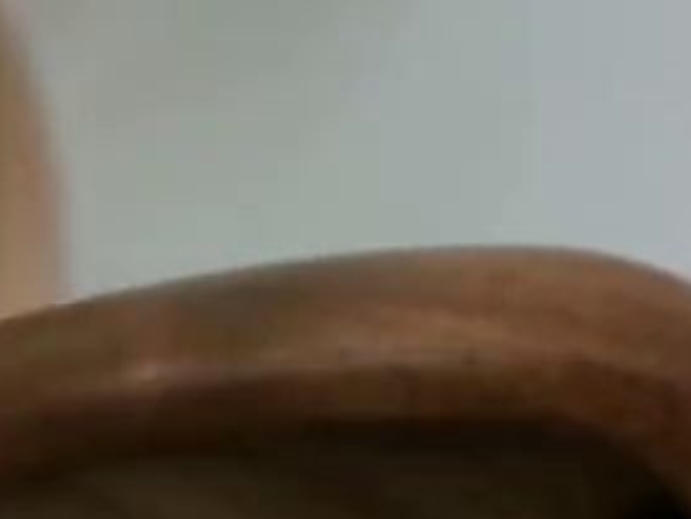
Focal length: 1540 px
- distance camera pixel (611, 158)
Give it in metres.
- The camera is 0.425 metres from pixel (611, 158).
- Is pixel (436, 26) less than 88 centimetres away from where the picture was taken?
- Yes
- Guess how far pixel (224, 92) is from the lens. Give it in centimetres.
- Around 37.9 centimetres.
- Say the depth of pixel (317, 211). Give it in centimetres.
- It's about 39.2 centimetres away.
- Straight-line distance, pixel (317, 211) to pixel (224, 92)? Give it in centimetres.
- About 3.9 centimetres.
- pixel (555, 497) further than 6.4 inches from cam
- No
